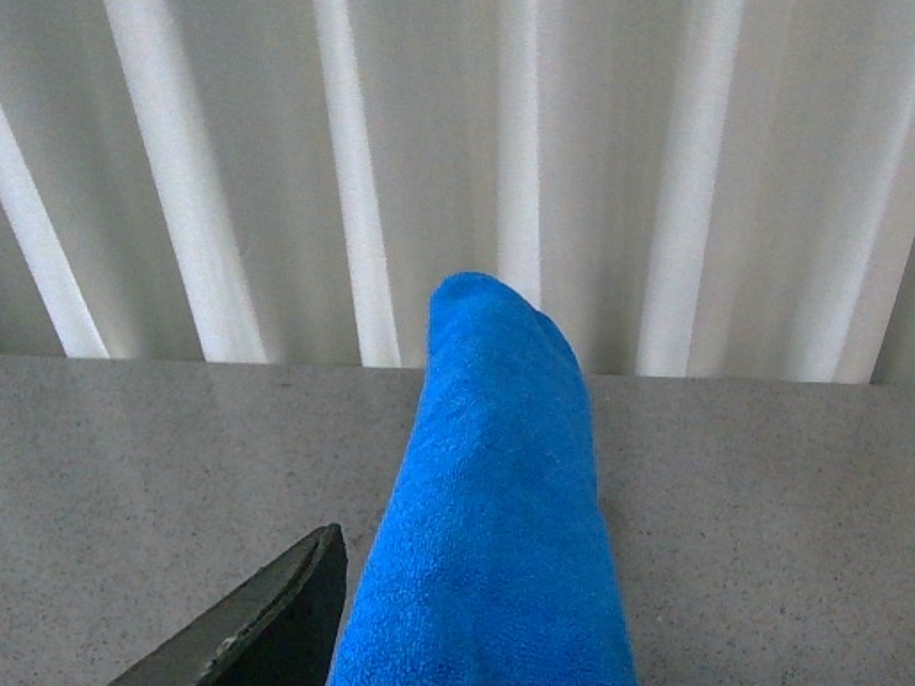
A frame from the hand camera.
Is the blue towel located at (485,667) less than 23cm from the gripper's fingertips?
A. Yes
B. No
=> A.
